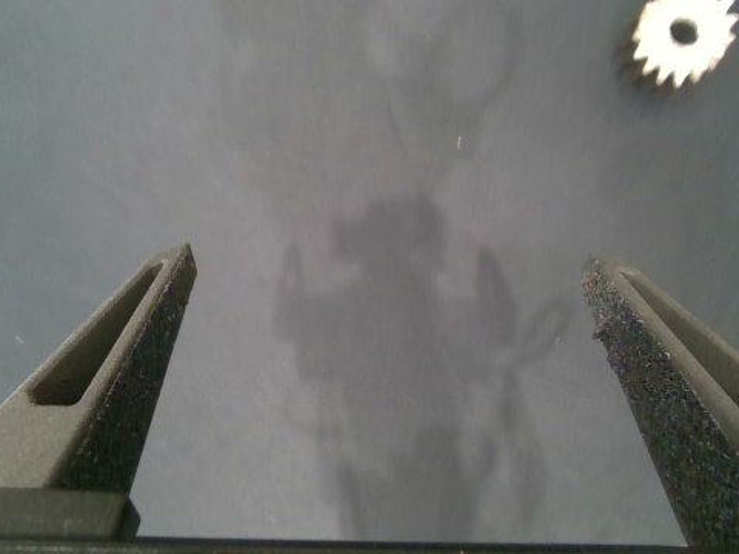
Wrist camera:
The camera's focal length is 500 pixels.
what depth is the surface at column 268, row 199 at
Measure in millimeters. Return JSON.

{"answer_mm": 279}

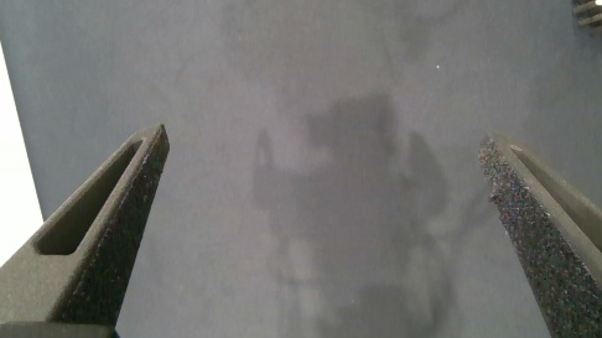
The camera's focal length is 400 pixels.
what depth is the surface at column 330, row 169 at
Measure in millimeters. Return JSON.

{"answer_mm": 288}

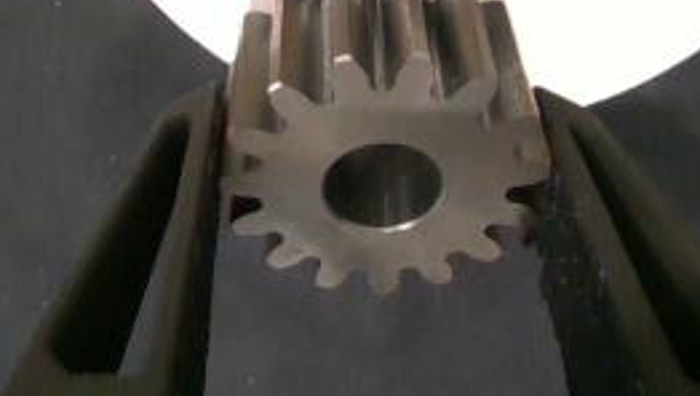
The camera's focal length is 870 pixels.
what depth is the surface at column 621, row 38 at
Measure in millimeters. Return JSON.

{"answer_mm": 153}

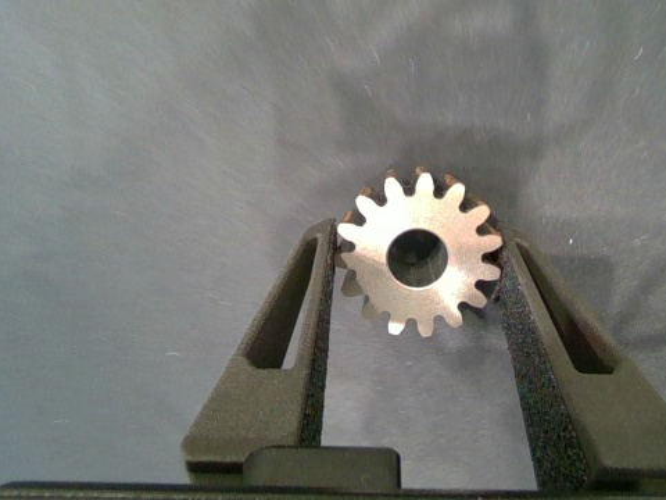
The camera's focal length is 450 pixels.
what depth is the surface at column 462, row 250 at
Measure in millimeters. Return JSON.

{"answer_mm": 114}

